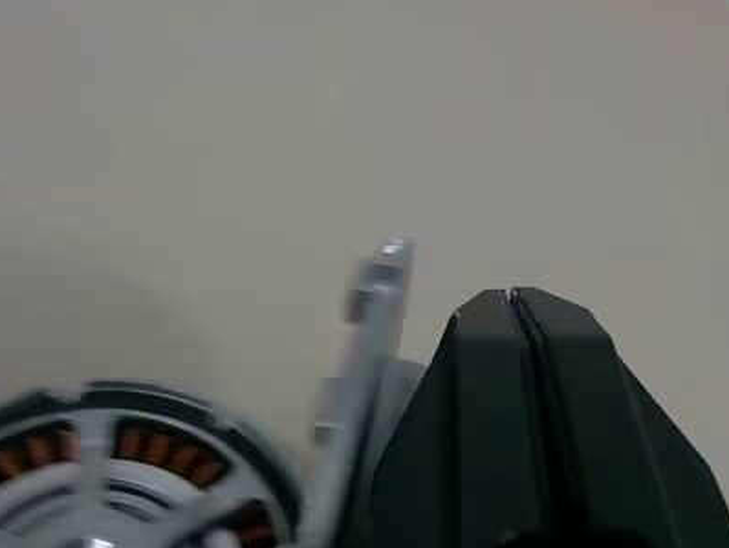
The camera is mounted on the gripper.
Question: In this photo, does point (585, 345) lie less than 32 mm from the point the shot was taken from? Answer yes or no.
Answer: No

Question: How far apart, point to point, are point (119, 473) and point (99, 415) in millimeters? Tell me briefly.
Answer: roughly 14 mm

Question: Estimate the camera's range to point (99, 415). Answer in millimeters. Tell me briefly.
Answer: It's about 151 mm away.

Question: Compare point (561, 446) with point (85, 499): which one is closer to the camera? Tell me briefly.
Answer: point (561, 446)

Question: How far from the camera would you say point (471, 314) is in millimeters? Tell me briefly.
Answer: Roughly 82 mm from the viewpoint.

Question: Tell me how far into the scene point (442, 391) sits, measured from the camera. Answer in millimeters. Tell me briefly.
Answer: Around 71 mm.

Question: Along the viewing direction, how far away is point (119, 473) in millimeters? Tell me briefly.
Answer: About 143 mm.

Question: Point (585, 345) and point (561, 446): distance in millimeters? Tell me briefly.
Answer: Somewhere around 12 mm.

